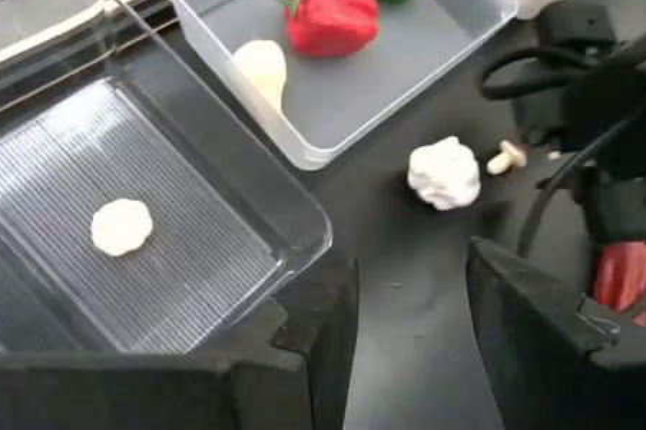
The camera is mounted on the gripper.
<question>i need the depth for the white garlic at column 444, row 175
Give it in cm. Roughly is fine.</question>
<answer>37</answer>
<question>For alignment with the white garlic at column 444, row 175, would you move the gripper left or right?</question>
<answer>right</answer>
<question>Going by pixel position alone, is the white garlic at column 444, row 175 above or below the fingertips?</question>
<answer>above</answer>
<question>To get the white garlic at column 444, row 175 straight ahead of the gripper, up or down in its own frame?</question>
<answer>down</answer>
